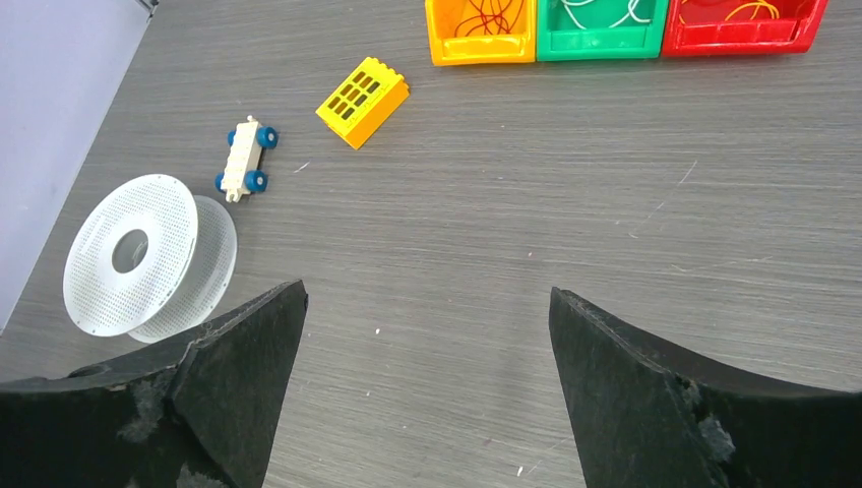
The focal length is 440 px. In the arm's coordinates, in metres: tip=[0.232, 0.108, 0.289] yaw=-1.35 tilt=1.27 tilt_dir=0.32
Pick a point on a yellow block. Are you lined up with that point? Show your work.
Yellow block: pixel (372, 92)
Going straight down, the gripper lands at: (527, 370)
Error right in the image ≈ -0.154 m
Error up in the image ≈ 0.324 m
Image right, in the arm's axes = (cos(yaw), sin(yaw)) = (cos(-1.35), sin(-1.35)) = (0.219, -0.976)
Image up, in the arm's axes = (-sin(yaw), cos(yaw)) = (0.976, 0.219)
Move = error right · image right + error up · image up = -0.154 · (0.219, -0.976) + 0.324 · (0.976, 0.219) = (0.282, 0.221) m
New position = tip + move = (0.232, 0.108) + (0.282, 0.221) = (0.514, 0.329) m
Distance to move = √(0.282² + 0.221²) = 0.358 m
Lined up (within 0.02 m)? 0.358 ≥ 0.02, so no
